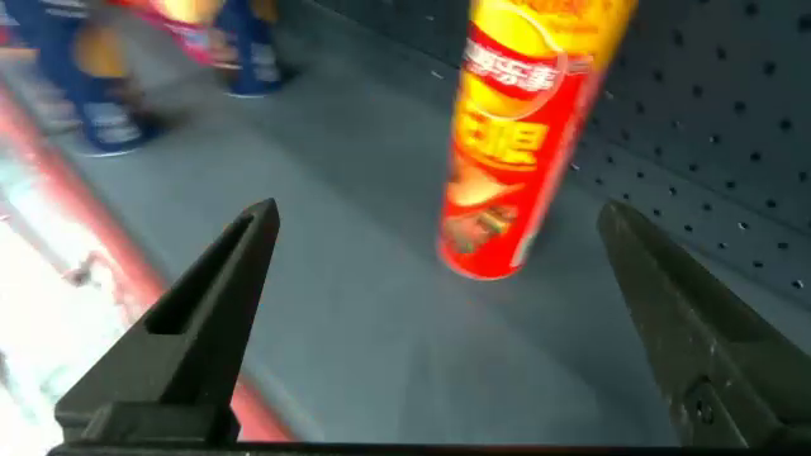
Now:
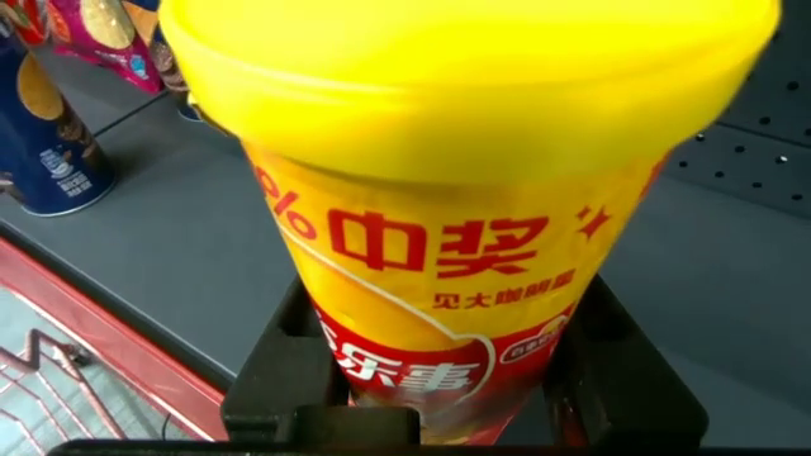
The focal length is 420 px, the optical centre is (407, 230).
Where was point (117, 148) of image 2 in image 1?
[163, 108]
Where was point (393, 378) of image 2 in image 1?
moved
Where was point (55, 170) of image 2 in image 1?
[107, 119]
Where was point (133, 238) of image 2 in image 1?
[158, 185]
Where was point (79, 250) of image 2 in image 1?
[115, 187]
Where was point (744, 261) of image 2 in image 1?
hidden
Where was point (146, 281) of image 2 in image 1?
[158, 222]
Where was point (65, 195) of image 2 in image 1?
[113, 141]
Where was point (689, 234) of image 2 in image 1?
hidden
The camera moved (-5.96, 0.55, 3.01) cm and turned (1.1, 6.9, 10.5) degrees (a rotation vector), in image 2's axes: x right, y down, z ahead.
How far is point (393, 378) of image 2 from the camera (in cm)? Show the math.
Same point in image 1: it moved, so can't triangulate
Depth ≈ 7.4 cm
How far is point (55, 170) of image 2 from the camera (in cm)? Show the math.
Same point in image 1: (107, 119)
Lens distortion: small
Corrected for the turn = (107, 119) rotated by (-1.1, -6.9, -10.5) degrees = (8, 183)
Shift in x = 8 - 55 = -47 px
Pixels from centre = 8 - 407 = -399 px
Depth = (focal length · move right - pixels from centre · move ahead) / shift = (420 · (-5.96) - (-399) · 3.01) / (-47) = (-2503.2 - (-1200.99)) / (-47) = -1302.21 / (-47) = 27.7 cm
